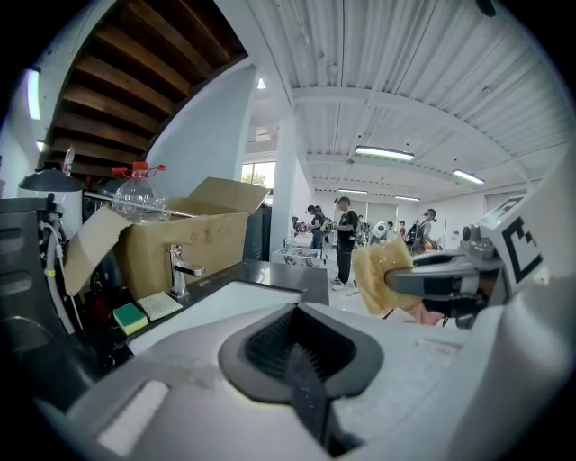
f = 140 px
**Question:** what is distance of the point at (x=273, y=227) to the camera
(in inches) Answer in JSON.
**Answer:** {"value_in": 69}

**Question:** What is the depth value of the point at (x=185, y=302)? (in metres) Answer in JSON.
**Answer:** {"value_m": 0.32}

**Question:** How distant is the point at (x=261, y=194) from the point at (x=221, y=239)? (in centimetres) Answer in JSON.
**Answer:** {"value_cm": 41}

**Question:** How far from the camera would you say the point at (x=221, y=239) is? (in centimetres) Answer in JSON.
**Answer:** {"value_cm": 56}

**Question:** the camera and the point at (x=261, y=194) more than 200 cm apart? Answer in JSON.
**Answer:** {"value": false}

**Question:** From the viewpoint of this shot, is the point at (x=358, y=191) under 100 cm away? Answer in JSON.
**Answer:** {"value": false}

